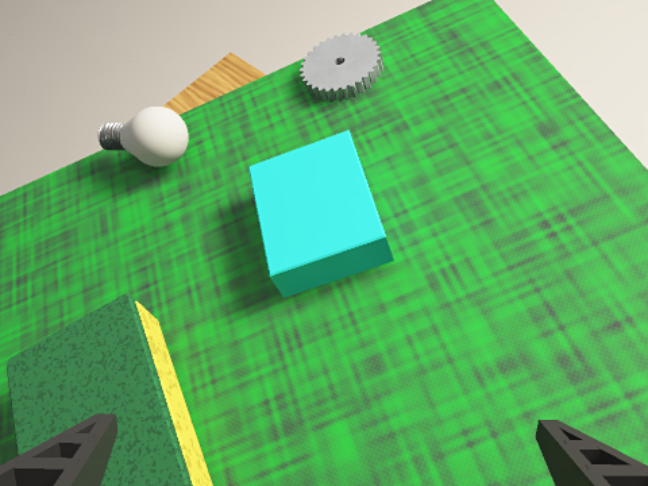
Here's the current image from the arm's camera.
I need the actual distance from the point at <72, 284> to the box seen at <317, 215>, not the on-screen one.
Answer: About 15.0 centimetres.
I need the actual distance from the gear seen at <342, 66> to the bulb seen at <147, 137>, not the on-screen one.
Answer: About 11.9 centimetres.
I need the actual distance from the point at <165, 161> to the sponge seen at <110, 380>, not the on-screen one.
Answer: About 14.0 centimetres.
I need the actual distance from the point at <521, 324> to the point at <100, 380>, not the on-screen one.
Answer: About 18.0 centimetres.
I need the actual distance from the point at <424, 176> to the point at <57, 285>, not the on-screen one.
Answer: About 21.0 centimetres.
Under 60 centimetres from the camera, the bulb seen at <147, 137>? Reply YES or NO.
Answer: YES
